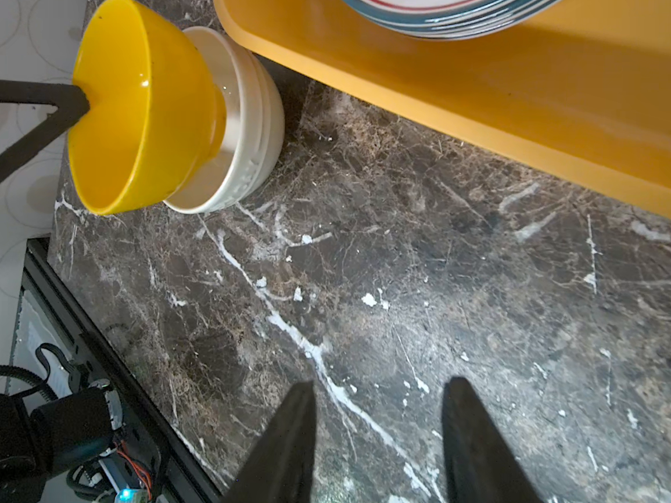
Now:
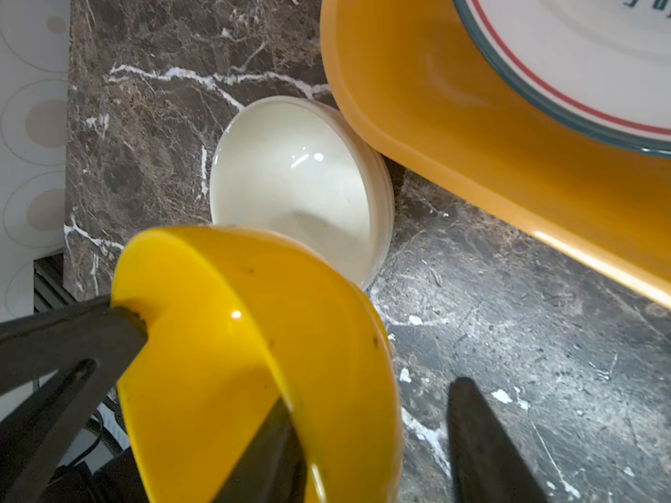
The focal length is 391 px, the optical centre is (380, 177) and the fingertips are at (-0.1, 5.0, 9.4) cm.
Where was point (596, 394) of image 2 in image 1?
[437, 283]
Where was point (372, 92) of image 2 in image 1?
[248, 12]
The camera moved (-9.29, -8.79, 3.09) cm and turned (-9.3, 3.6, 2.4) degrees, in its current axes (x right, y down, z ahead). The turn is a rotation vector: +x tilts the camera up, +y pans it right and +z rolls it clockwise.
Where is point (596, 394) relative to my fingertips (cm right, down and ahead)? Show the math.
Match in image 1: (437, 283)
Lens distortion: small
Corrected for the turn = (437, 283) rotated by (9.3, -3.6, -2.4) degrees = (414, 215)
Shift in x = 414 - 596 = -182 px
Pixels from centre = 414 - 380 = 34 px
Depth = (focal length * move right - pixels from centre * move ahead) / shift = (391 * (-9.29) - 34 * 3.09) / (-182) = (-3632.39 - 105.06) / (-182) = -3737.45 / (-182) = 20.5 cm
Right of the camera: about 11.3 cm
Down from the camera: about 10.7 cm
Offset = (right, down, depth) - fingertips = (11.3, 10.7, 20.5) - (-0.1, 5.0, 9.4) = (11.4, 5.7, 11.1) cm
Between the fingers? no
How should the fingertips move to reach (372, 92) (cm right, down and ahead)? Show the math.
Match in image 1: (248, 12)
Lens distortion: small
Corrected for the turn = (248, 12) rotated by (9.3, -3.6, -2.4) degrees = (198, -67)
Shift in x = 198 - 372 = -174 px
Pixels from centre = 198 - 380 = -182 px
Depth = (focal length * move right - pixels from centre * move ahead) / shift = (391 * (-9.29) - (-182) * 3.09) / (-174) = (-3632.39 - (-562.38)) / (-174) = -3070.01 / (-174) = 17.6 cm
Right of the camera: about -0.4 cm
Down from the camera: about -3.6 cm
Offset = (right, down, depth) - fingertips = (-0.4, -3.6, 17.6) - (-0.1, 5.0, 9.4) = (-0.3, -8.6, 8.2) cm
Between the fingers? no
